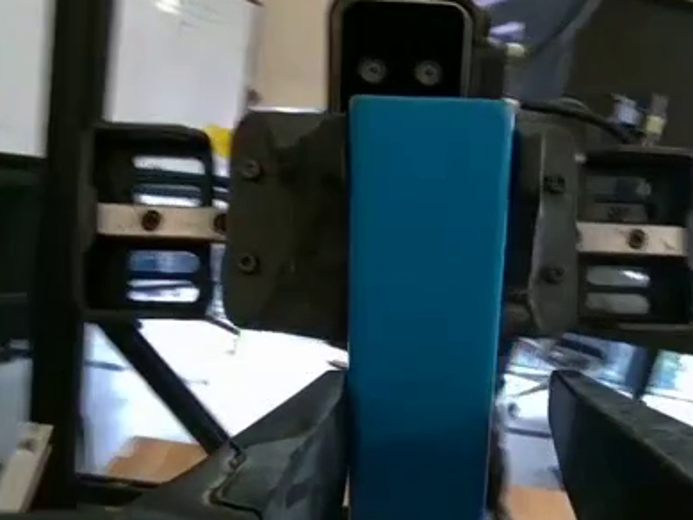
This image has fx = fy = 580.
Prompt: Before approaching the block @ (428, 310), how far must I move horizontally and vertically to be lined up, in inches?
Response: It needs 0.2 inches to the left and 0.7 inches up.

Prompt: Please tell me the depth of the block @ (428, 310) as seen from the camera. (in inches)
Response: That's 3.9 inches.

